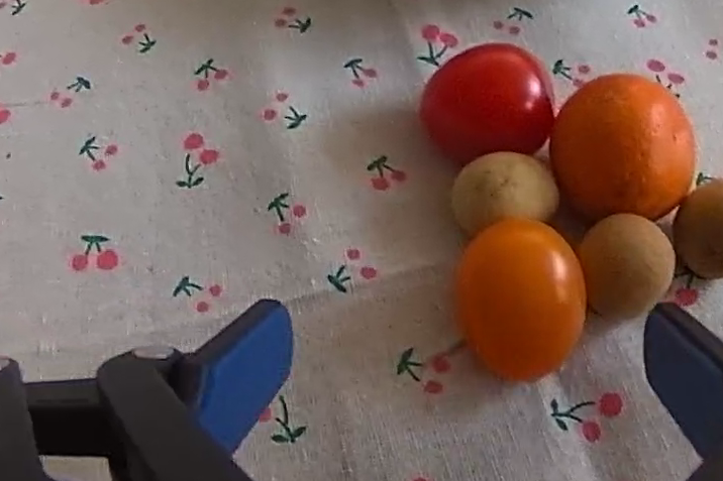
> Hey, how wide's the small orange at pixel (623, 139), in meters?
0.039 meters
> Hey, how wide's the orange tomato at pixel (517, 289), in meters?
0.030 meters
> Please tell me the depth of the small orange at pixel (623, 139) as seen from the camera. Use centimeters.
18.8 centimeters
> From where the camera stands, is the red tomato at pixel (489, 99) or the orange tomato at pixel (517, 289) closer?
the orange tomato
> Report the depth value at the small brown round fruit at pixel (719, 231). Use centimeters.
18.9 centimeters
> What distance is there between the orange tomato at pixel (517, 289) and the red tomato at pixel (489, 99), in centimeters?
5.7 centimeters
